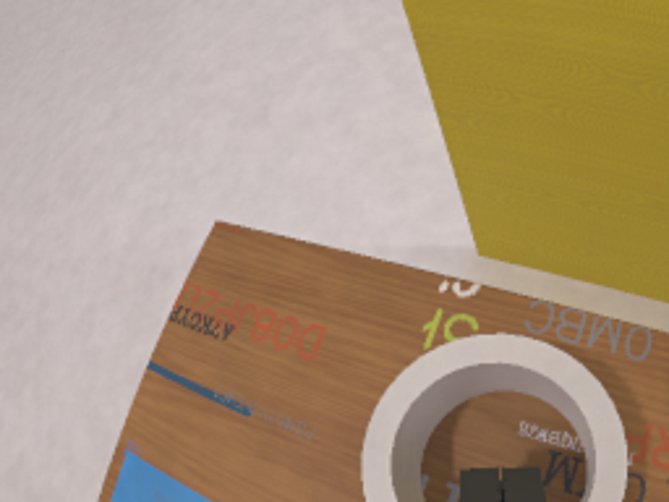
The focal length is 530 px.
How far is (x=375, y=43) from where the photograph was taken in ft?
4.464

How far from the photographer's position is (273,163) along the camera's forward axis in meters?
1.270

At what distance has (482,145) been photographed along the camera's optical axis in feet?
2.160

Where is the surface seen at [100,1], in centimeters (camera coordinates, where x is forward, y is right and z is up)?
(235.1, -122.5, 124.3)

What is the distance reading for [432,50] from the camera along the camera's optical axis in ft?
1.798

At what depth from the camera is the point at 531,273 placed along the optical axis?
903 millimetres

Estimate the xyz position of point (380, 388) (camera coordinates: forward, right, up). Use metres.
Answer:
(0.253, 0.021, -0.066)

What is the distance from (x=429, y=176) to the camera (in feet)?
3.555

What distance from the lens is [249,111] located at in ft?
4.605

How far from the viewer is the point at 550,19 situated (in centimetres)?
43.4

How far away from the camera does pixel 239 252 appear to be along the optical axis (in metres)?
0.327
